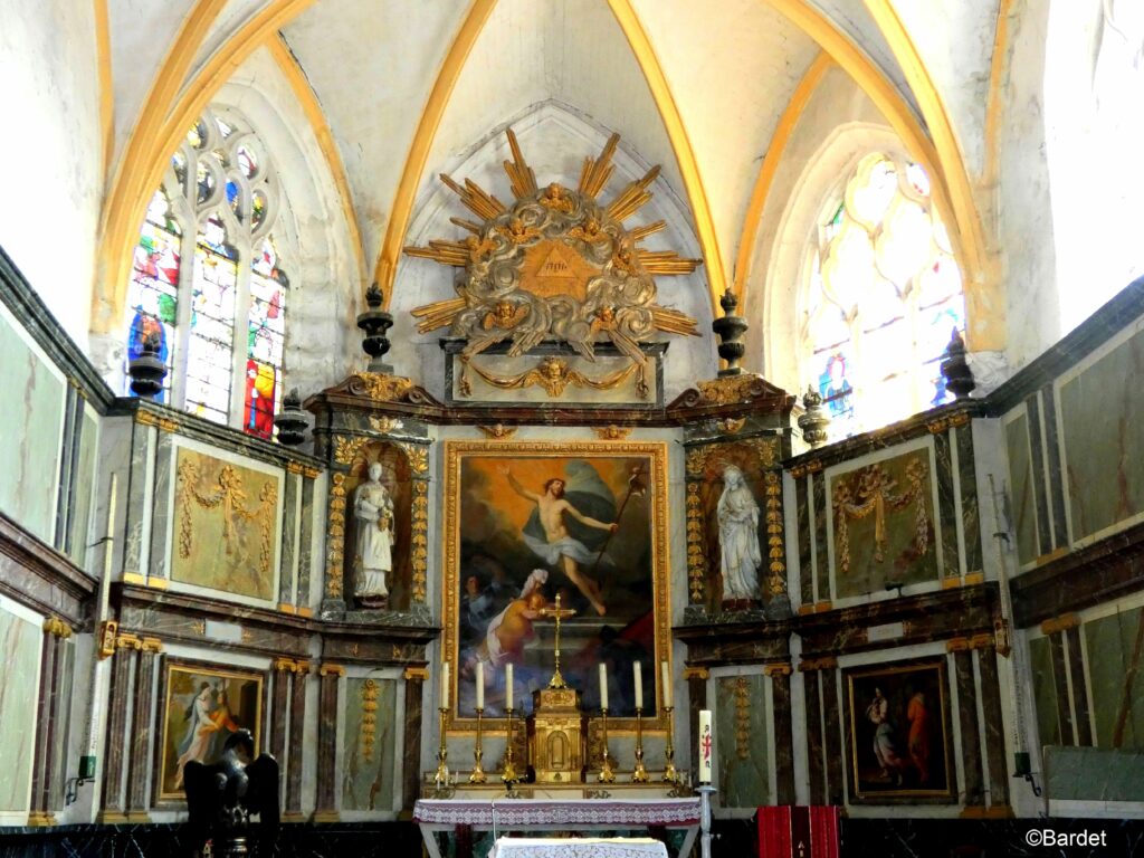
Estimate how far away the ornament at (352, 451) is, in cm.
1354.2
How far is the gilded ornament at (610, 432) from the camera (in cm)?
1395.5
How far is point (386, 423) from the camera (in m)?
13.700
